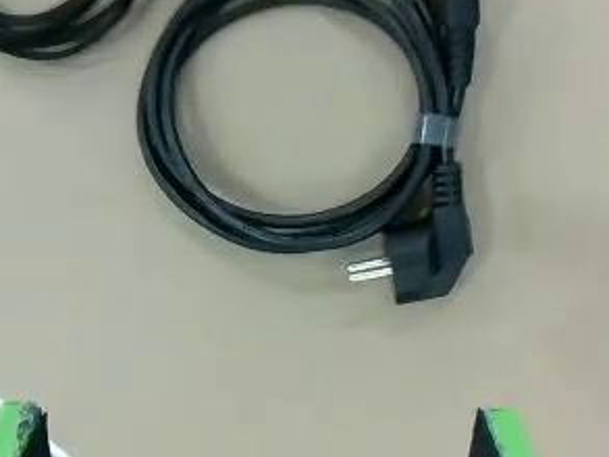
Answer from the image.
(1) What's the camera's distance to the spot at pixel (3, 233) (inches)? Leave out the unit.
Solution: 15.3
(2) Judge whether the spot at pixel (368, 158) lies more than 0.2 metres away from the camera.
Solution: Yes
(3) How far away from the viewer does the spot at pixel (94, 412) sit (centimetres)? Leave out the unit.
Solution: 38.1
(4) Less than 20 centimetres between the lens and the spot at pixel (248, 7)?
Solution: No
